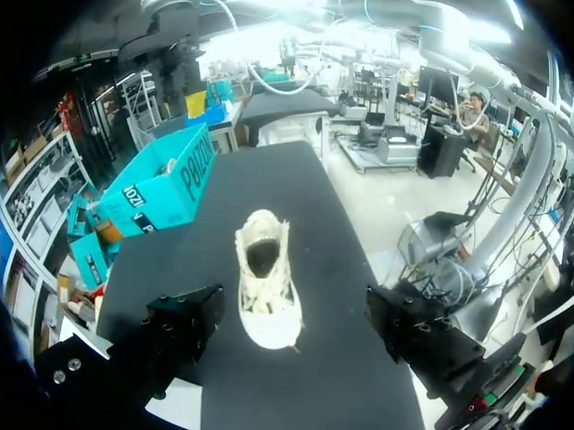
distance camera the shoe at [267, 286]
I'd estimate 0.25 meters.
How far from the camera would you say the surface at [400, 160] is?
About 1.74 meters.
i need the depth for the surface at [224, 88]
It's roughly 1.57 meters from the lens.
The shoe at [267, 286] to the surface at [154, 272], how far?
approx 0.32 meters
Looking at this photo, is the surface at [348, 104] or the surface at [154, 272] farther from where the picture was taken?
I think the surface at [348, 104].
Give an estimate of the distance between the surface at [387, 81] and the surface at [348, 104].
Roughly 1.22 meters.
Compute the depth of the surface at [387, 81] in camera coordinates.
The surface at [387, 81] sits about 1.56 meters away.
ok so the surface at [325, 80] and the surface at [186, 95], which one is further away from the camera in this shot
The surface at [325, 80] is further.
